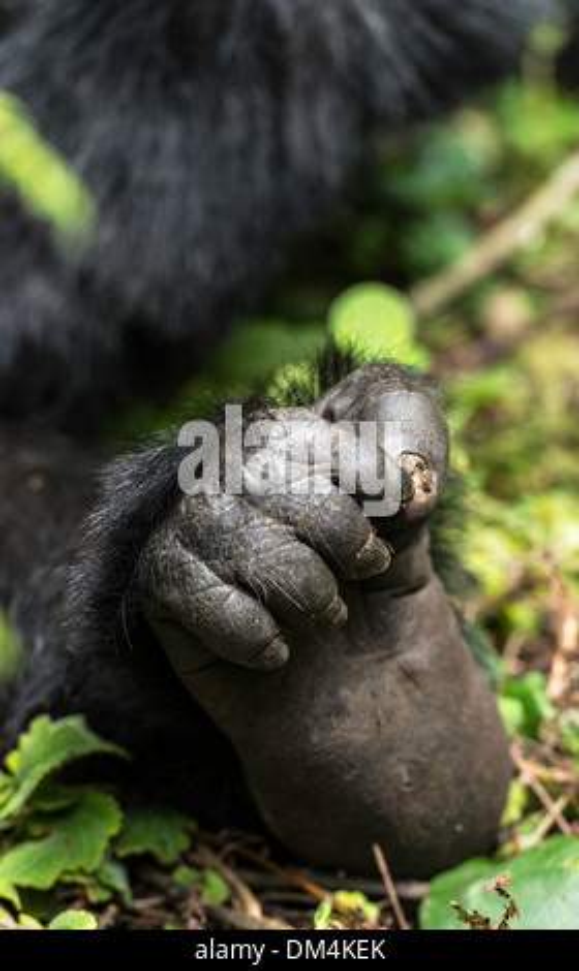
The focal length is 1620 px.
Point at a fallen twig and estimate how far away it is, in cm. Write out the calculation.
Location: (389, 887)
Opposite edges: (375, 843), (404, 928)
Size in pixels = √((404 - 375)² + (928 - 843)²) = 90 px
Real size ≈ 4.1 cm
Distance from the camera = focal length × real size / size in pixels = 1620 × 4.1 / 90 = 73.8 cm
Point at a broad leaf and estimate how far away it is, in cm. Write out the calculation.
Location: (154, 833)
Opposite edges: (116, 837), (193, 827)
Size in pixels = √((193 - 116)² + (837 - 827)²) = 78 px
Real size ≈ 3.6 cm
Distance from the camera = focal length × real size / size in pixels = 1620 × 3.6 / 78 = 74.8 cm
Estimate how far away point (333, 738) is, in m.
0.70
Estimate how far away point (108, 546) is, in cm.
69.0
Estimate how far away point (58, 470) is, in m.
0.93
